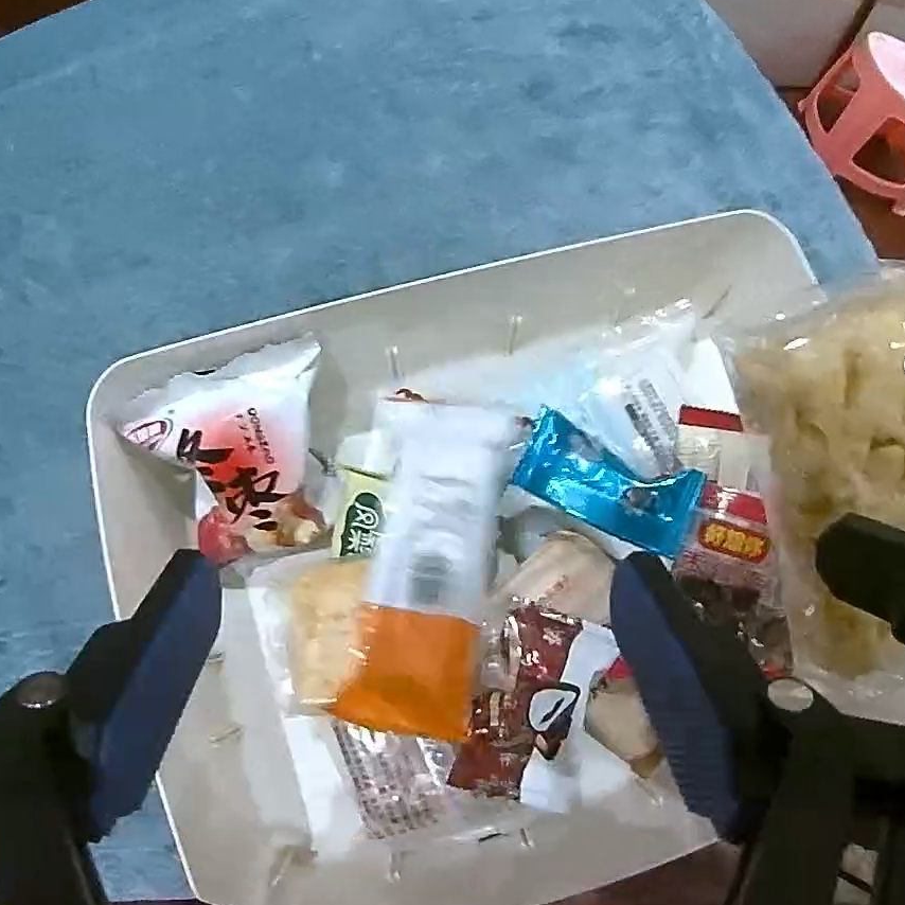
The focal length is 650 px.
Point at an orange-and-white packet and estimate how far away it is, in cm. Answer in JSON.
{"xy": [409, 681], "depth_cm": 20.6}
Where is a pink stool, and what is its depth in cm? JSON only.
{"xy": [898, 98], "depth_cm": 88.1}
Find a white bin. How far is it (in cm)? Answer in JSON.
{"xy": [232, 801], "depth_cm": 24.1}
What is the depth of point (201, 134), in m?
0.39
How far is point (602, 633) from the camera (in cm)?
24.7
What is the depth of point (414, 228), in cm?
35.7
